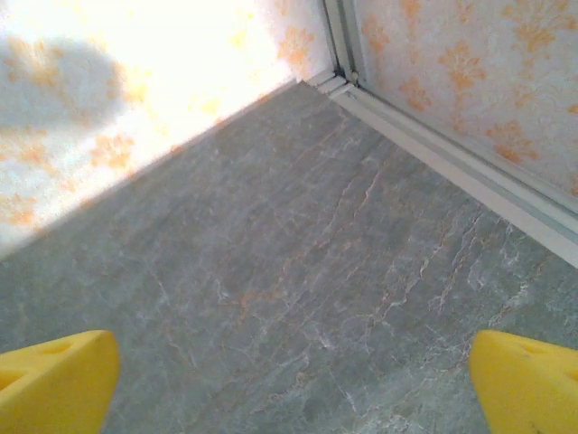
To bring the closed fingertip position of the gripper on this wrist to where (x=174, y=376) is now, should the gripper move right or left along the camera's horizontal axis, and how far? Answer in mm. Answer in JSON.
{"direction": "left", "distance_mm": 92}

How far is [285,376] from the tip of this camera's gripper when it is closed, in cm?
17.4

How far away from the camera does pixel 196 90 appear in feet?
1.52

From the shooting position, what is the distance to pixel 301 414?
0.753 feet

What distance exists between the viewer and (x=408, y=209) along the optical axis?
0.30 meters

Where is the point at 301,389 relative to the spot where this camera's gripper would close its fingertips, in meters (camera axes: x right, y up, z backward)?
(0.005, -0.084, -0.146)

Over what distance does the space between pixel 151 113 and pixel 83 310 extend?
0.25 meters

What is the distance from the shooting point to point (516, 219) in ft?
0.91

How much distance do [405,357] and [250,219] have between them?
7.56 inches

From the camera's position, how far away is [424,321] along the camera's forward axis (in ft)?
0.80

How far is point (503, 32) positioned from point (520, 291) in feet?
0.68

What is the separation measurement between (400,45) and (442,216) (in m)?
0.24

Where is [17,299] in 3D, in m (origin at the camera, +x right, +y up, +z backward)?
(-0.305, -0.095, -0.388)

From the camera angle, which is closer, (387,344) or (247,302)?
(387,344)

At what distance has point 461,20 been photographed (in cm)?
31.6

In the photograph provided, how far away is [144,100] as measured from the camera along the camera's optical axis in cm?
44.1

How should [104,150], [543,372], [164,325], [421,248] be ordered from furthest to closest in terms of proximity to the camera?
[104,150]
[164,325]
[421,248]
[543,372]

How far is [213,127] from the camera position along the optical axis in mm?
497

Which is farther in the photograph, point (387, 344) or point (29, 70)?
point (29, 70)

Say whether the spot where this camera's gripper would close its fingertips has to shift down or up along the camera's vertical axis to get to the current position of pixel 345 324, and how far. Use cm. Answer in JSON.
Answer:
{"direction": "down", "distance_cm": 4.5}

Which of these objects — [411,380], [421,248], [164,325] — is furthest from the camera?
[164,325]

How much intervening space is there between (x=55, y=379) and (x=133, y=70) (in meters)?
0.42

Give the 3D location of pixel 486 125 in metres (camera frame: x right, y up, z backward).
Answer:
(0.199, 0.091, -0.359)

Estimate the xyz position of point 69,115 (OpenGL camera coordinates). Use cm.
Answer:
(-26.4, 11.6, -41.2)

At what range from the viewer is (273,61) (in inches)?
19.14

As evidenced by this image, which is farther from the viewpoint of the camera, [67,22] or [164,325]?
[67,22]

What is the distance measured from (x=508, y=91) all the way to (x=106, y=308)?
425 millimetres
